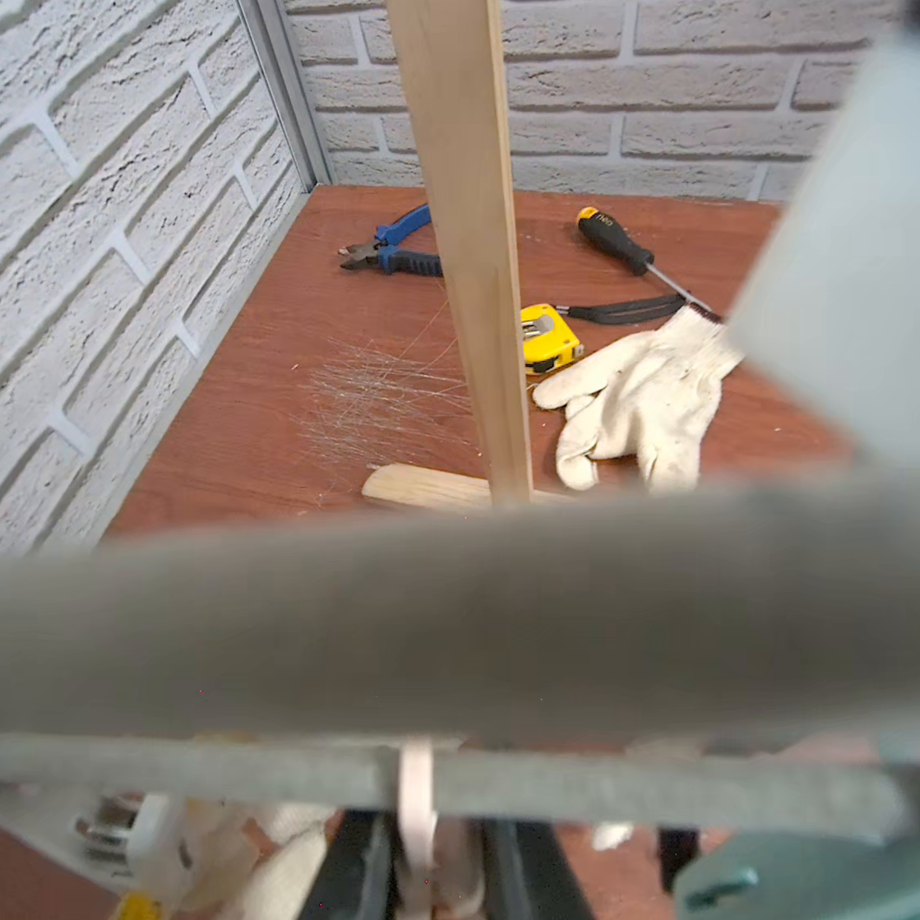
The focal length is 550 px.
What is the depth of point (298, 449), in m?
0.455
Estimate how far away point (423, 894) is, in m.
0.079
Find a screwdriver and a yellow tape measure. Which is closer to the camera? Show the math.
Screwdriver: pixel (617, 242), depth: about 50.6 cm
Yellow tape measure: pixel (549, 337), depth: about 45.3 cm
Comparison: 45.3 < 50.6
Answer: yellow tape measure
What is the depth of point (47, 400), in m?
0.417
